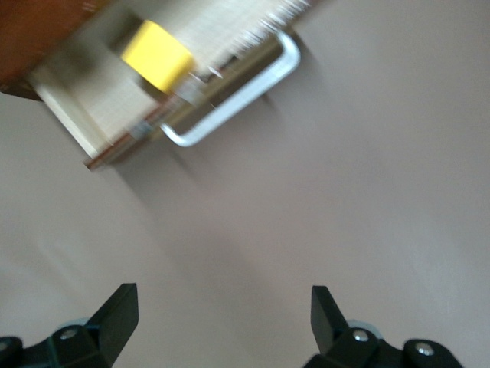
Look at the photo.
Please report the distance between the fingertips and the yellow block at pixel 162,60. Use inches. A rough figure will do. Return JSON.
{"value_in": 9}
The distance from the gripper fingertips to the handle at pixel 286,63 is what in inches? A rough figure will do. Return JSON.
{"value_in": 9}
